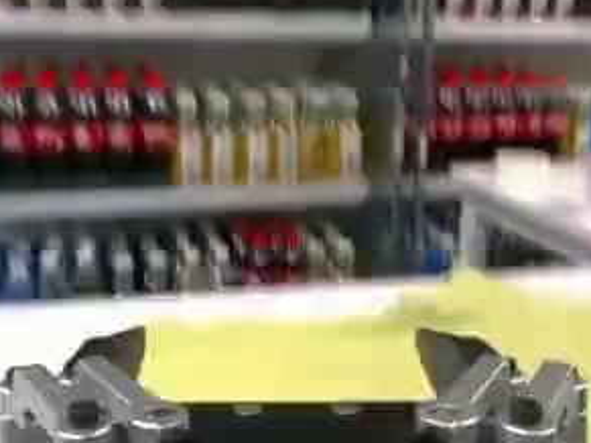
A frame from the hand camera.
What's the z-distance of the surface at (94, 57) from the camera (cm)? The depth is 131.6 cm.
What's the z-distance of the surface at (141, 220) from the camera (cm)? The depth is 142.8 cm.
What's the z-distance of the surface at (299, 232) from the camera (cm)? The depth is 150.4 cm.
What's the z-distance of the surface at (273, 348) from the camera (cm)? The depth is 53.9 cm.
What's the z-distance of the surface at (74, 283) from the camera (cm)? The depth is 138.0 cm.
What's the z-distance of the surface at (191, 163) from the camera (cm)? The depth is 137.9 cm.
